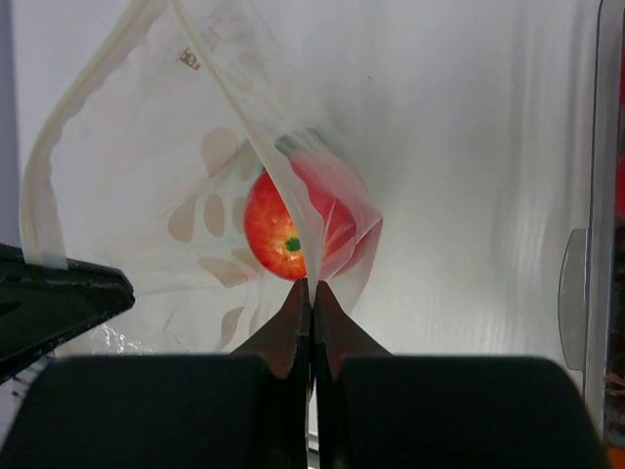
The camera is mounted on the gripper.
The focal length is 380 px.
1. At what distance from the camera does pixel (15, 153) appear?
637 mm
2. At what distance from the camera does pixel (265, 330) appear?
94 mm
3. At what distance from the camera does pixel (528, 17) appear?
309 mm
